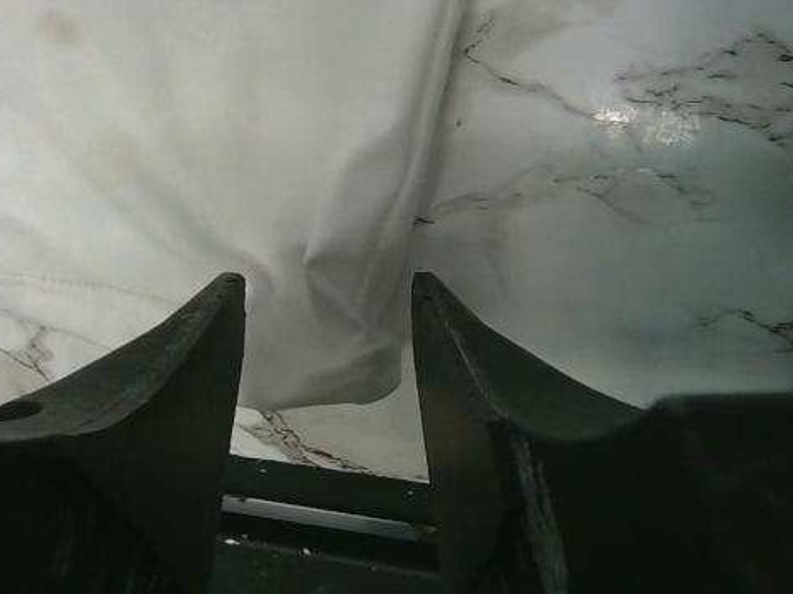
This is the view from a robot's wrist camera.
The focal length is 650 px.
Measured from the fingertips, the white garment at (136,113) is 6.4 cm away.
